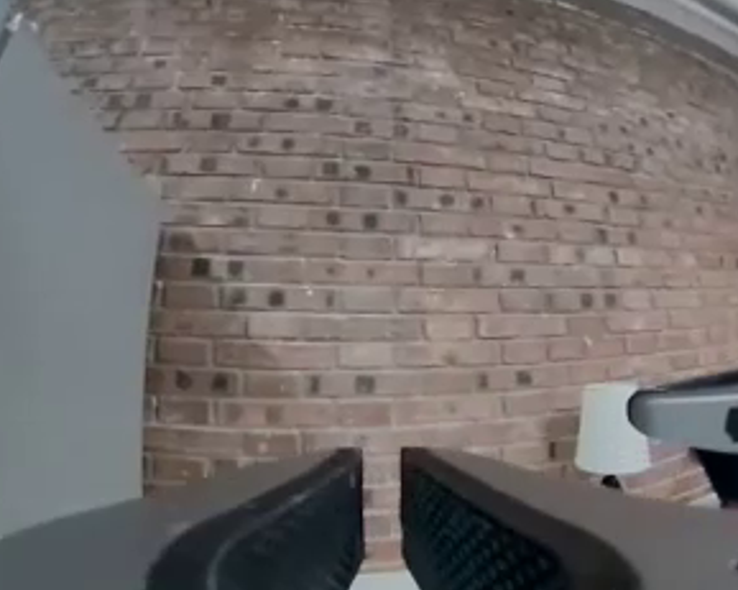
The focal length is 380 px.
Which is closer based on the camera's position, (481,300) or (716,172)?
(481,300)

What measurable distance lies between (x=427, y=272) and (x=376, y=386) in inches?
10.71

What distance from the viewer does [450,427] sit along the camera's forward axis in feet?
2.649

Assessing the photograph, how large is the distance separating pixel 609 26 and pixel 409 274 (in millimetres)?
1281

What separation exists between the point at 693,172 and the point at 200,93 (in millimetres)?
1556

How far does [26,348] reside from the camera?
0.338m

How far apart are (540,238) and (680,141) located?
782 millimetres

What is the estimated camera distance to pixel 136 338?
0.635 metres

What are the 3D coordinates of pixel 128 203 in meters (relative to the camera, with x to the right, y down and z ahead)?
(-0.396, -0.144, 0.565)

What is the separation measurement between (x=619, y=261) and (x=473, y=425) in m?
0.594

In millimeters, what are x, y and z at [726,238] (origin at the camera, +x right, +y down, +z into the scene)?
(1228, -162, 1036)

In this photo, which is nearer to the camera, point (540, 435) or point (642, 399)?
point (642, 399)

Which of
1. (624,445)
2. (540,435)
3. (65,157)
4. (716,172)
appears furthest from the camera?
(716,172)

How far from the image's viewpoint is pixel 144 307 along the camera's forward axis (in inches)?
26.06

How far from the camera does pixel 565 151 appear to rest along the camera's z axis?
3.162 feet

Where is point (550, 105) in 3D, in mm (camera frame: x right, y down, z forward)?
(532, -543, 982)

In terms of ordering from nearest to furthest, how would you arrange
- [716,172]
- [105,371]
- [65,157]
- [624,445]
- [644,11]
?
[65,157]
[105,371]
[624,445]
[716,172]
[644,11]

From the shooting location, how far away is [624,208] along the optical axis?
970 mm

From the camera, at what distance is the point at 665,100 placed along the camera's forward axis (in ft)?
3.574

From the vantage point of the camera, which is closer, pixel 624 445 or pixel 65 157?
pixel 65 157

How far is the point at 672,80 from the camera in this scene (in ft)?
3.679

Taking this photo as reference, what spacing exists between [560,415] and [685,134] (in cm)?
111.4

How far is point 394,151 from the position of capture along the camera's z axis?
880 millimetres
